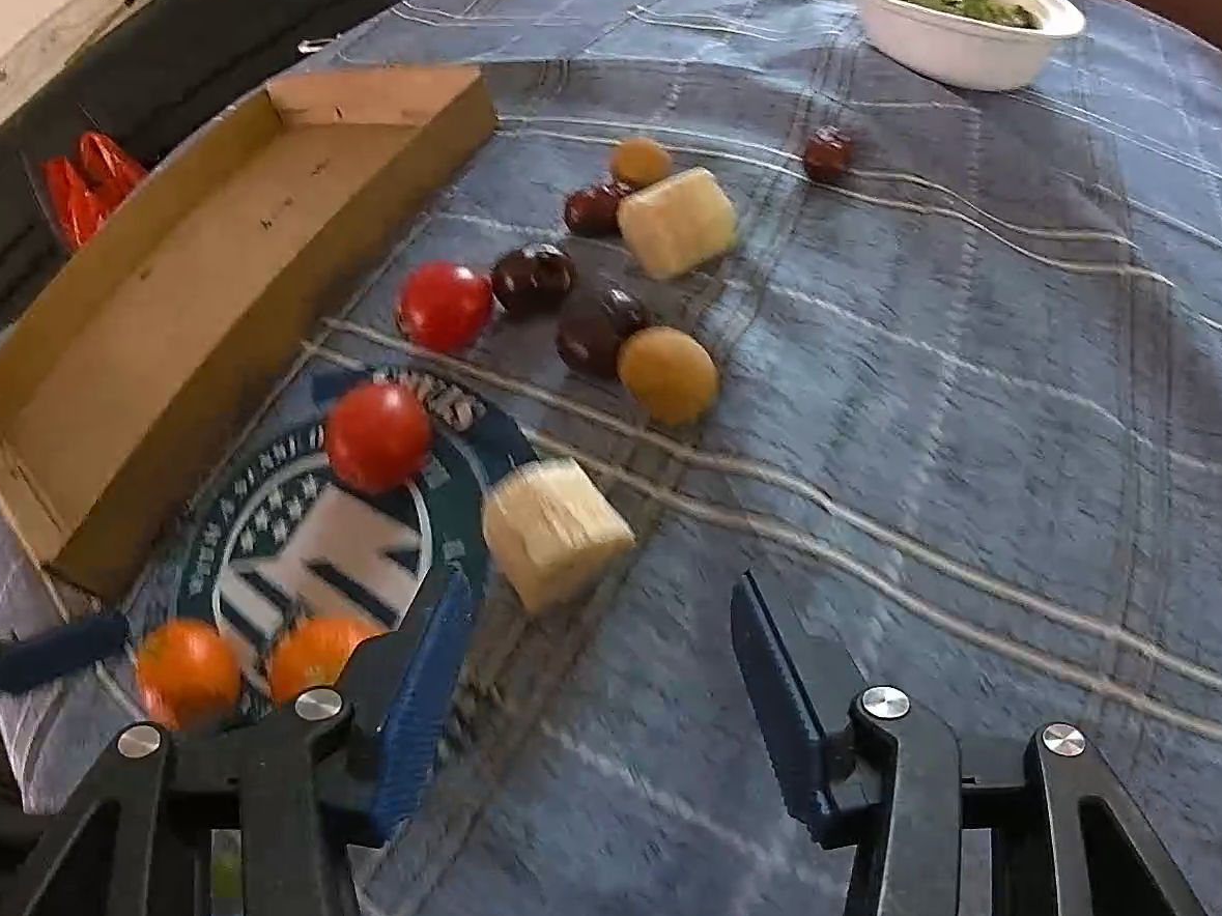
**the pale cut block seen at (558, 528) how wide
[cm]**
3.1 centimeters

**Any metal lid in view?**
No

